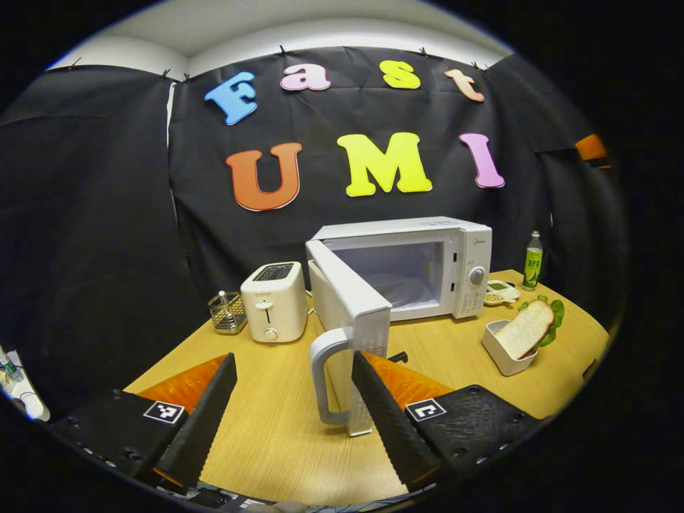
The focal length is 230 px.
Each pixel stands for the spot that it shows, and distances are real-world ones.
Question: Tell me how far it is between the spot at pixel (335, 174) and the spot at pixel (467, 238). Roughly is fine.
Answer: 55 cm.

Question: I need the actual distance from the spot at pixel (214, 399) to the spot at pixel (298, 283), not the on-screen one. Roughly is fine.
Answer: 40 cm.

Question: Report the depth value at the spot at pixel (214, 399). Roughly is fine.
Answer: 8 cm.

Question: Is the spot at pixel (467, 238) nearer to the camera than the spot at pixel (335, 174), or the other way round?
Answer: The spot at pixel (467, 238).

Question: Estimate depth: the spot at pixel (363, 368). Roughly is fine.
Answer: 12 cm.

